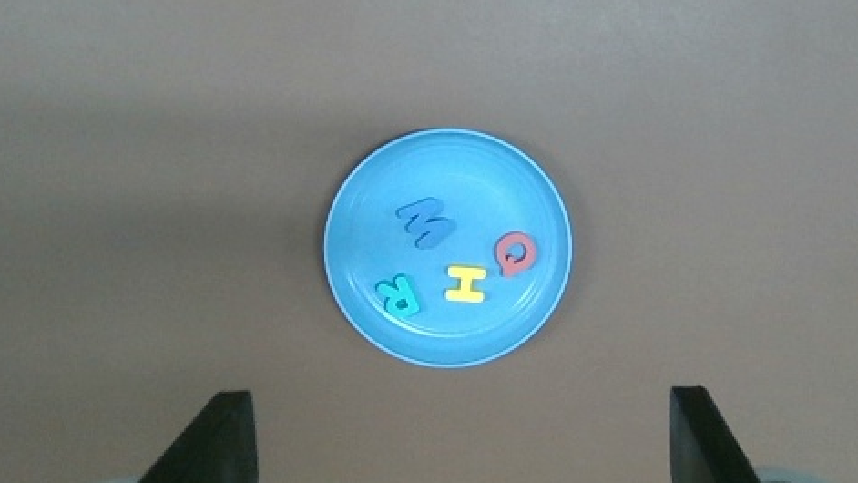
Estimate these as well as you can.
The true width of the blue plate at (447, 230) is 20 cm.
